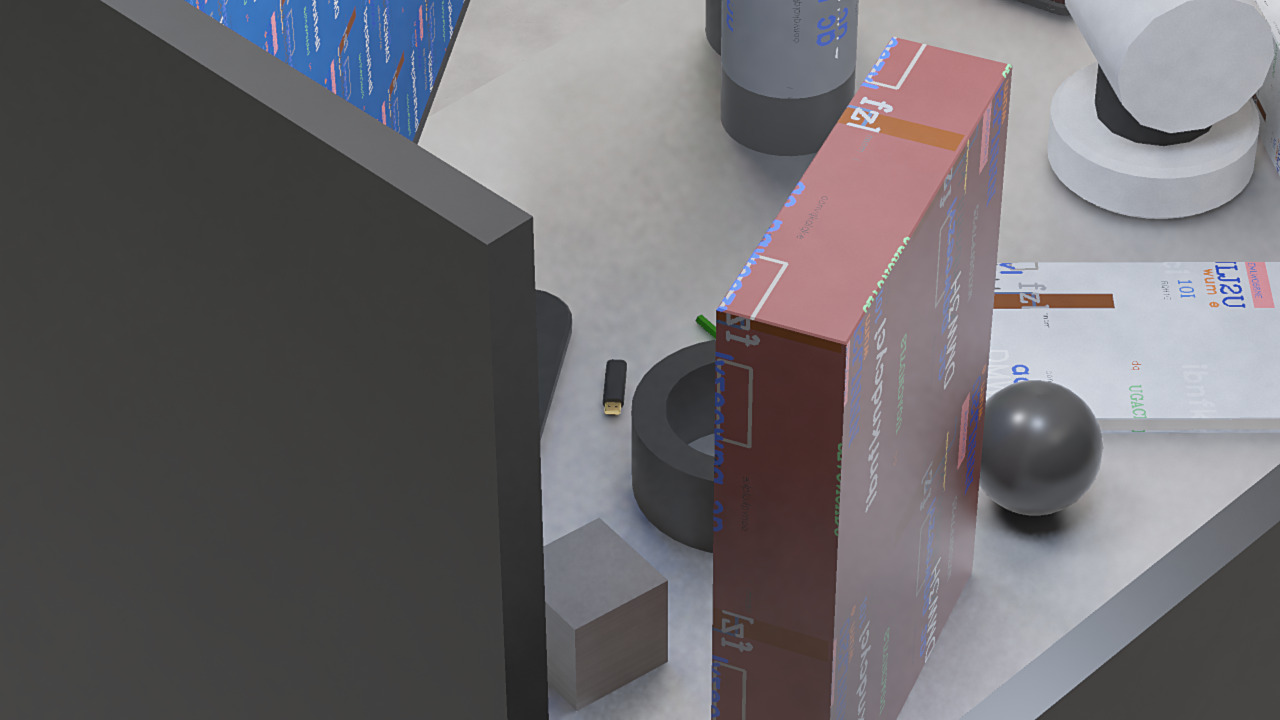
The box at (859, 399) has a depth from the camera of 1.4 m.
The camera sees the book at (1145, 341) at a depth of 1.8 m.
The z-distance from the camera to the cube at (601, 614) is 1.6 m.
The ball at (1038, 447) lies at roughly 1.7 m from the camera.
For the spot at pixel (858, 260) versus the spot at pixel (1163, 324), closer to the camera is the spot at pixel (858, 260).
